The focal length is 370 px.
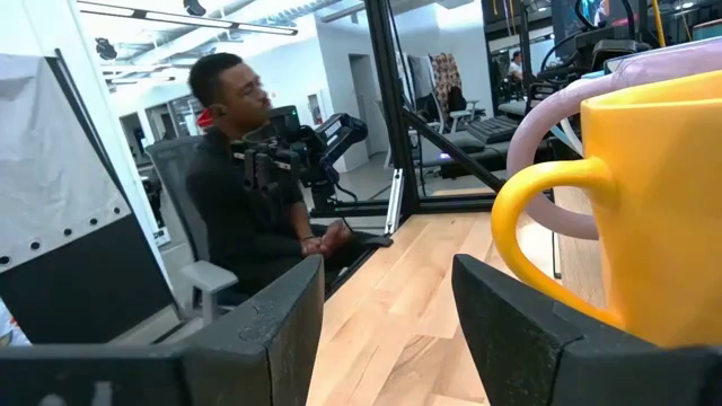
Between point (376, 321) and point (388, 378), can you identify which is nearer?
point (388, 378)

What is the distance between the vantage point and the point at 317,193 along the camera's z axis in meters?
0.947

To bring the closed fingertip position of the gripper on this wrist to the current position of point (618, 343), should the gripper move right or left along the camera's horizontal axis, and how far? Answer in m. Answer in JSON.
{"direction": "right", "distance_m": 0.032}

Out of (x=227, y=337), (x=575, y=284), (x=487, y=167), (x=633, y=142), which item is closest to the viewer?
(x=227, y=337)

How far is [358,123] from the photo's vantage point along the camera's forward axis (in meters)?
1.075

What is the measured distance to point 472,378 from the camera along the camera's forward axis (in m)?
0.341

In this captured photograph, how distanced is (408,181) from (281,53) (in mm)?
4824

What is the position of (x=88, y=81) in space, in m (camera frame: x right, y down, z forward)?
(-1.725, -0.800, 2.345)

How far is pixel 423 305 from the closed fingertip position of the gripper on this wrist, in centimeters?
38.6

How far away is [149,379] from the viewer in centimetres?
3.6

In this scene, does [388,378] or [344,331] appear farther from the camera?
[344,331]

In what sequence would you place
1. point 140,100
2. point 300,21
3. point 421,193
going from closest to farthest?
point 421,193 < point 140,100 < point 300,21

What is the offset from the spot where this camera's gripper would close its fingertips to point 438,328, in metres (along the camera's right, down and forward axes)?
(0.081, 0.121, 0.311)

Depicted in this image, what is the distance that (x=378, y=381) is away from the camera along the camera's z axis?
360 mm

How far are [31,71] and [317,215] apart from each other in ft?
6.713

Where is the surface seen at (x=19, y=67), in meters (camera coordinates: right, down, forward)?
(-1.764, -0.728, 1.916)

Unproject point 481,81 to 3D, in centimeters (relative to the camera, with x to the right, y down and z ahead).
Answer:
(170.5, -172.1, 507.6)

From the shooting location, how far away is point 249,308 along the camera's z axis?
0.071 meters

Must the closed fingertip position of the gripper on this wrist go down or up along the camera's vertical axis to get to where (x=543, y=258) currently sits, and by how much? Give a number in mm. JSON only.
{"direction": "down", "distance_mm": 56}

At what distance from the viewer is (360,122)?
1086mm

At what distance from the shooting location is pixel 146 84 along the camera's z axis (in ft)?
15.358

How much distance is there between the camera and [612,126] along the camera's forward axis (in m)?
0.101

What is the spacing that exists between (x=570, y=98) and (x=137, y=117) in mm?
5357

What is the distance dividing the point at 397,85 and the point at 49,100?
7.206ft

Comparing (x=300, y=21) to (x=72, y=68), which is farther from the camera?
(x=300, y=21)

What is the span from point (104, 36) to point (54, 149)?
9.251ft

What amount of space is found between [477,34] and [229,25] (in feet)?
10.828
